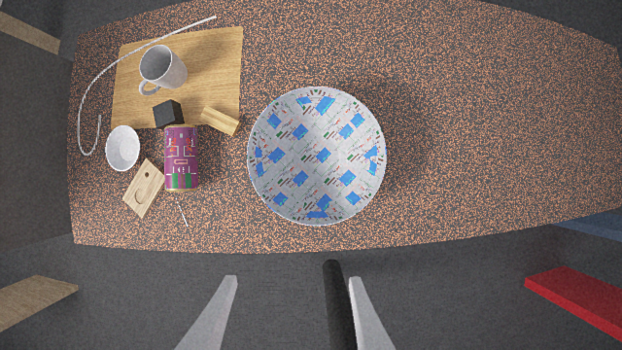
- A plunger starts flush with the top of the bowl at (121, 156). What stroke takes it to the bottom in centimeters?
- 2.5 cm.
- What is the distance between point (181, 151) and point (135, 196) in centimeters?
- 17.7 cm.
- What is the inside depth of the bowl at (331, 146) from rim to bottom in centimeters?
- 9.5 cm.
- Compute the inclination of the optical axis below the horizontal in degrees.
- 88 deg.
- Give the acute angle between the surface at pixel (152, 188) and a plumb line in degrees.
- 89 deg.
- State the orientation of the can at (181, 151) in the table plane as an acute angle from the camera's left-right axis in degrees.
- 89 deg.
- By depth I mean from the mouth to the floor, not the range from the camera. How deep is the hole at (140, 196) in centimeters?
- 0.5 cm.
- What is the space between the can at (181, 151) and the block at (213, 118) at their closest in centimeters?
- 1.4 cm.
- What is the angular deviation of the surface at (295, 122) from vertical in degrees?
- 52 deg.
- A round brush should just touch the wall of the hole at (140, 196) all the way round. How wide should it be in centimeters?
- 3.3 cm.
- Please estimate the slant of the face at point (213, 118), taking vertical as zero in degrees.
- 90 deg.
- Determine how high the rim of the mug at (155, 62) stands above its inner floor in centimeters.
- 8.2 cm.
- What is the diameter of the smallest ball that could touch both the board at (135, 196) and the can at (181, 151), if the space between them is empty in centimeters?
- 1.6 cm.
